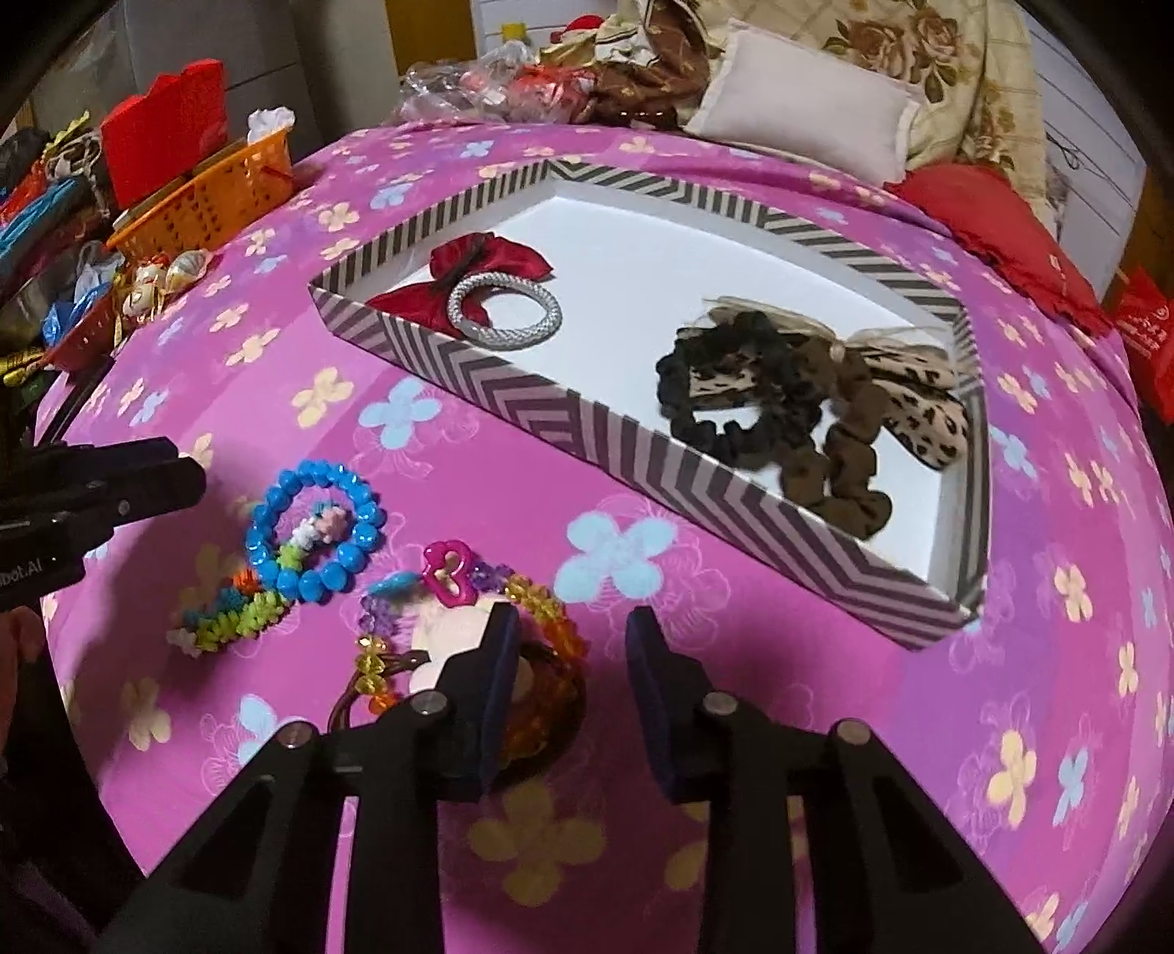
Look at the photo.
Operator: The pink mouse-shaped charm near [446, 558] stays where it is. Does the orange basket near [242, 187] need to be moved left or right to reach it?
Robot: right
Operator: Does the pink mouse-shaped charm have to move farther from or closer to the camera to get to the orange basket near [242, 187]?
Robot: farther
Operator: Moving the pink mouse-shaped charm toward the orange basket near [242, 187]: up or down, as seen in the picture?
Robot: up
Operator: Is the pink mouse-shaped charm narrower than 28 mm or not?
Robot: yes
